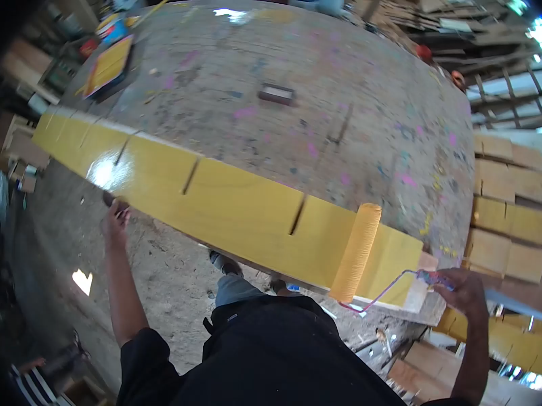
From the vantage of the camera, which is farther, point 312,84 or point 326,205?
point 312,84

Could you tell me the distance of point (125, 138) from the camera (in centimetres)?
53.4

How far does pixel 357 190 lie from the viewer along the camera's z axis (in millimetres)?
587

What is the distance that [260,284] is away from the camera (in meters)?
1.362

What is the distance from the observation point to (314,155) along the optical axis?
0.603 m

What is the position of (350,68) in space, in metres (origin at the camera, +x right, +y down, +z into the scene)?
(0.306, -0.544, 0.662)

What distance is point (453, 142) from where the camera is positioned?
0.606 m

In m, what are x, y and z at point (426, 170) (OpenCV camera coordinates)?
(0.559, -0.126, 0.596)

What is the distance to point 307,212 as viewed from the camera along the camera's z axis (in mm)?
494

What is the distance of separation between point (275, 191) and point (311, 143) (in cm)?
22.1

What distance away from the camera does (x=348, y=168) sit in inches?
23.59

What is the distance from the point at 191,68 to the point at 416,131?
92.0 cm

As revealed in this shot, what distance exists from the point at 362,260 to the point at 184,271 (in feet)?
4.259

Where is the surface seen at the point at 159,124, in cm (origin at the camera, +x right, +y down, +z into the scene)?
(-38.9, -27.6, 61.5)

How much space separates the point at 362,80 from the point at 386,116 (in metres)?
0.179

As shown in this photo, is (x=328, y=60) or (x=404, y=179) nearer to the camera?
(x=404, y=179)

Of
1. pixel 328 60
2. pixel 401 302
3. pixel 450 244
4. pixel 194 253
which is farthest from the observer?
pixel 194 253

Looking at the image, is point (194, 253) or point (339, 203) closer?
point (339, 203)

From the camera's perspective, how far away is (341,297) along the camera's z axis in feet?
1.346

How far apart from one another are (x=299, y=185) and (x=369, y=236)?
247 millimetres

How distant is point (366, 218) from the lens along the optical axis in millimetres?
436

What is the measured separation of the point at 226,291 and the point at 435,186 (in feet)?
2.797

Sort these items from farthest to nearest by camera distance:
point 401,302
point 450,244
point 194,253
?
1. point 194,253
2. point 450,244
3. point 401,302
